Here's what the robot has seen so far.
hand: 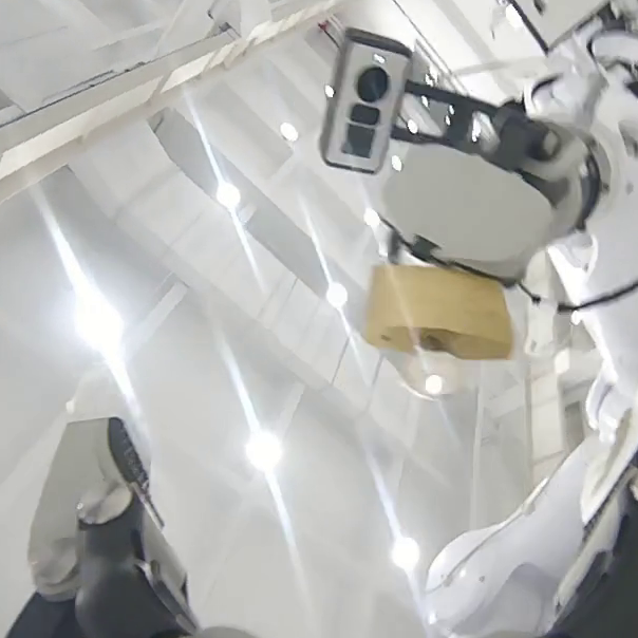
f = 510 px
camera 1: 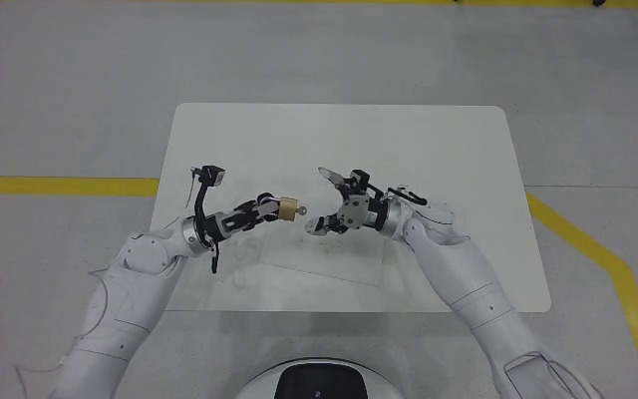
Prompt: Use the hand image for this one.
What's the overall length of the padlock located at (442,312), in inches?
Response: 1.8

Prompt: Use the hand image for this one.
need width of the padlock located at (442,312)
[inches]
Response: 1.1

